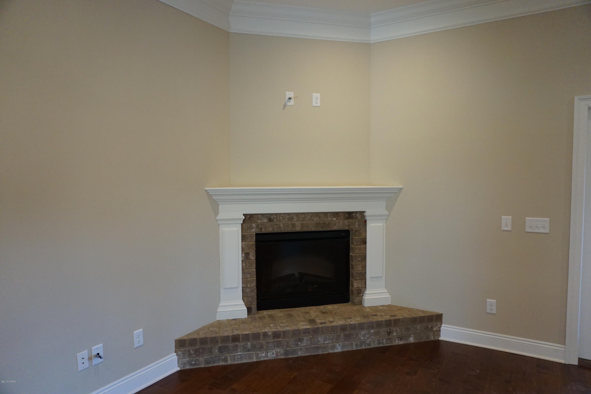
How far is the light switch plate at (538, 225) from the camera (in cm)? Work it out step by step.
Opposite edges: (525, 225), (549, 225)
Physical size ≈ 19.3 cm
Size in the image = 549 - 525 = 24 px
Focal length ≈ 390 px
Depth = focal length * physical size / size in the image = 390 * 19.3 / 24 = 313.6 cm
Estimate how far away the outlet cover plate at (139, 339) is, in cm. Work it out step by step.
Opposite edges: (138, 329), (139, 346)
Physical size ≈ 11.8 cm
Size in the image = sqrt((139 - 138)^2 + (346 - 329)^2) = 17 px
Depth = focal length * physical size / size in the image = 390 * 11.8 / 17 = 270.7 cm
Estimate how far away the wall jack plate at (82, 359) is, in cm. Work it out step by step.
Opposite edges: (86, 350), (78, 371)
Physical size ≈ 13.6 cm
Size in the image = sqrt((86 - 78)^2 + (371 - 350)^2) = 22 px
Depth = focal length * physical size / size in the image = 390 * 13.6 / 22 = 241.1 cm
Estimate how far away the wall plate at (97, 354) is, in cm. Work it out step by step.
Opposite edges: (97, 345), (97, 363)
Physical size ≈ 11.8 cm
Size in the image = 363 - 345 = 18 px
Depth = focal length * physical size / size in the image = 390 * 11.8 / 18 = 255.7 cm
